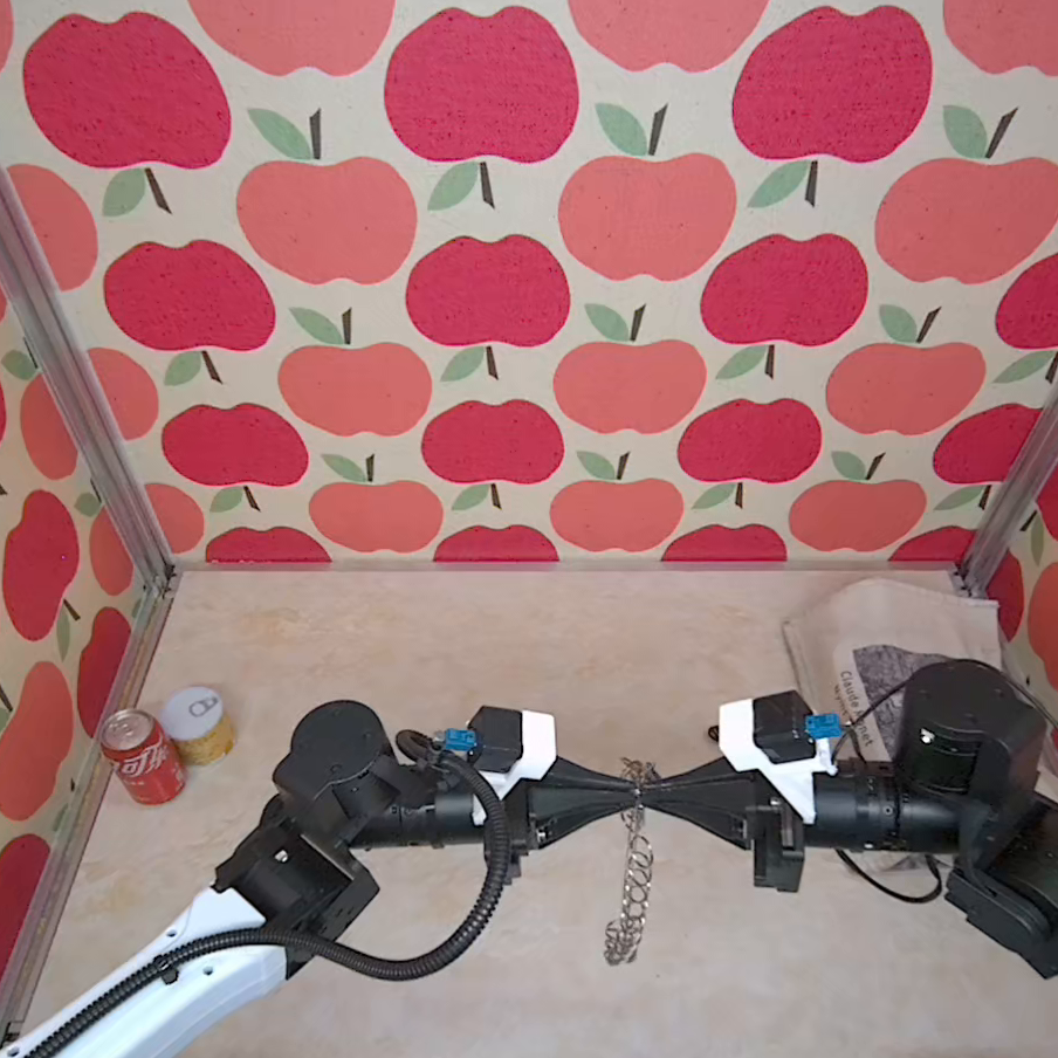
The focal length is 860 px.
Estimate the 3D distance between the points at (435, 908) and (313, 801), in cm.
45.9
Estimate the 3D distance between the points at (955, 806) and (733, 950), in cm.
44.5
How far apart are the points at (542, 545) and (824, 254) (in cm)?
52.4
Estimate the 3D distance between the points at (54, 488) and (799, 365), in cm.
91.6
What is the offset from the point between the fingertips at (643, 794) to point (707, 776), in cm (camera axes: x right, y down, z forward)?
3.7, -1.6, -2.7
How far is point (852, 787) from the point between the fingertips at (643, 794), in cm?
13.2
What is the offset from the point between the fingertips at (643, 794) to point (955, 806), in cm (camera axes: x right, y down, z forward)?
17.5, -0.4, -7.0
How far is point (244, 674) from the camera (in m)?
1.13
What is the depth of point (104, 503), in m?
1.16
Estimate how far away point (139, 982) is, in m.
0.47
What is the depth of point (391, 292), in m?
0.98
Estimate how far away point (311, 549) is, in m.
1.27
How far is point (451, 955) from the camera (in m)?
0.41
